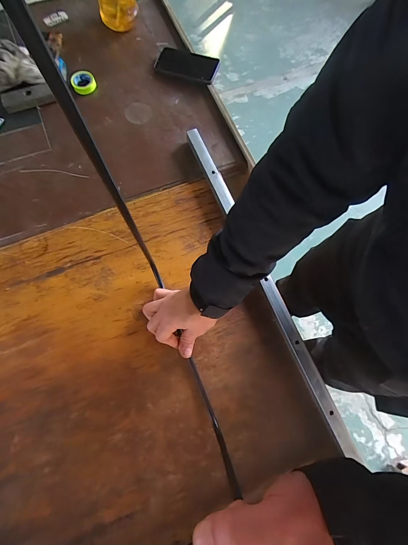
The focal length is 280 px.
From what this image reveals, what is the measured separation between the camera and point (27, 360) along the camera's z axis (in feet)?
1.703

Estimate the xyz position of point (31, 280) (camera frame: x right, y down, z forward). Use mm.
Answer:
(-352, 15, 565)

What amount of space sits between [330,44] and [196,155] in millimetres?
1883

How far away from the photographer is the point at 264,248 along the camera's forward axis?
38.1 cm

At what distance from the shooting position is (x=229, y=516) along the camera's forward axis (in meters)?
0.192

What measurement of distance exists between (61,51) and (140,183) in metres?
0.481

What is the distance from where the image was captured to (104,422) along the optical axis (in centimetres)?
49.3

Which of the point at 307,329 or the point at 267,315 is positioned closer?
the point at 267,315

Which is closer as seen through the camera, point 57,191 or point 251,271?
point 251,271

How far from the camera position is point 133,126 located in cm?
67.6

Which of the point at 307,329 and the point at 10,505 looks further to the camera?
the point at 307,329

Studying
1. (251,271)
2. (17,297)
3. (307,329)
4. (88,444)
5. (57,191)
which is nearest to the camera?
(251,271)

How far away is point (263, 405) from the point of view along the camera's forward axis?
512 millimetres

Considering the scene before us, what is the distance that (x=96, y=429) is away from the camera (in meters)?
0.490

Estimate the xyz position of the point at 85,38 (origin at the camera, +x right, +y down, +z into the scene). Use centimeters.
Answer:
(-33.4, -65.9, 78.4)

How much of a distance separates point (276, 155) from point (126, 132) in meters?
0.504

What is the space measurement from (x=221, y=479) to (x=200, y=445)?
0.062 meters

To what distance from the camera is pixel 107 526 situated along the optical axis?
1.478ft

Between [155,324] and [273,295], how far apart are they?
0.232 m

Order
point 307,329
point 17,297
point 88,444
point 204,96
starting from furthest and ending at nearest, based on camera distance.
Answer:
1. point 307,329
2. point 204,96
3. point 17,297
4. point 88,444

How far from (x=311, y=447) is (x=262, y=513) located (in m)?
0.367

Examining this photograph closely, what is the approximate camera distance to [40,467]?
471mm

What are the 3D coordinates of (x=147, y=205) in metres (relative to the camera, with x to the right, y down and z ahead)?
(-0.125, -0.147, 0.610)
